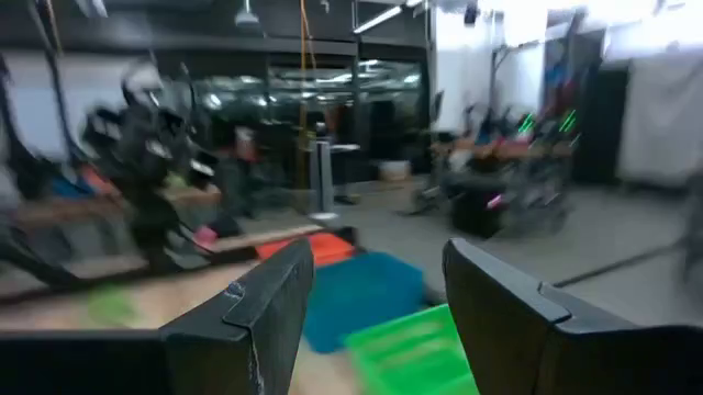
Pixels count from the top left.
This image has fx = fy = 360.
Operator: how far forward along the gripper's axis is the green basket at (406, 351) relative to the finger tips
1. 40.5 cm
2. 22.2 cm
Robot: 2
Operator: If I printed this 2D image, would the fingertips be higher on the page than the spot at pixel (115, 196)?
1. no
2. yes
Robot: 1
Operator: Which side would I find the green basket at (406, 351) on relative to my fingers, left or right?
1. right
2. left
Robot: 1
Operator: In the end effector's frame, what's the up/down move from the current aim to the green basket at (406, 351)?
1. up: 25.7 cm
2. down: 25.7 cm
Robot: 2
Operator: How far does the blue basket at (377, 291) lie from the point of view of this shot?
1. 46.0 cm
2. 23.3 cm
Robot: 1
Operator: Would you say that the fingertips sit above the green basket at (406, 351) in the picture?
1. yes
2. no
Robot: 1
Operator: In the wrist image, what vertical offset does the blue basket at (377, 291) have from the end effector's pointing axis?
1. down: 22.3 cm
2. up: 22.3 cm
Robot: 1
